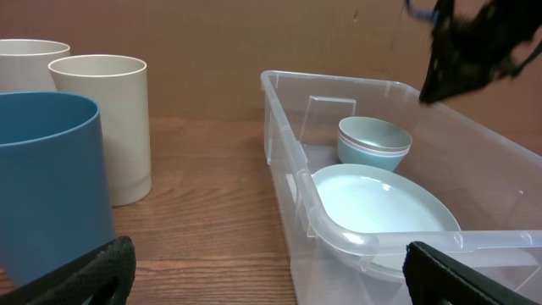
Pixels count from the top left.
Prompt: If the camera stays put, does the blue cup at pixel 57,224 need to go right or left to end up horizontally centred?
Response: right

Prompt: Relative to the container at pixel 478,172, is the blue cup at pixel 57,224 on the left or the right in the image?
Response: left

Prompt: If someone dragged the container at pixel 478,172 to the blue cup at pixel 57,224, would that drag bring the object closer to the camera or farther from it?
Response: closer

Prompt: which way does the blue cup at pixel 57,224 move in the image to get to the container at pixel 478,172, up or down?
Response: up

